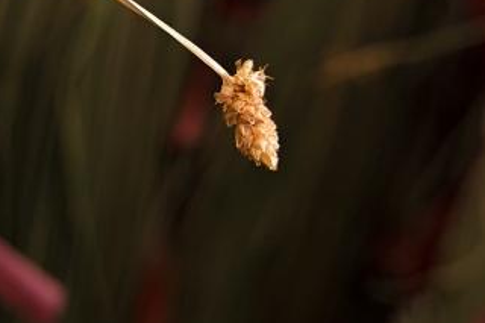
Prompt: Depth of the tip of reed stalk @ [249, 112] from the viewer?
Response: Roughly 24.3 cm.

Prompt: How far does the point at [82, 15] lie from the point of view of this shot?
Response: Roughly 47.5 cm.

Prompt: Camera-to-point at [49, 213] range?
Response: Roughly 50.9 cm.

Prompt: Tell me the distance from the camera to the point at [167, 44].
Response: Roughly 48.0 cm.

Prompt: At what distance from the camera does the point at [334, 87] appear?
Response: Roughly 51.2 cm.

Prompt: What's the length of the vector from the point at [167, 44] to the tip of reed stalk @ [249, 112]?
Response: Roughly 24.0 cm.

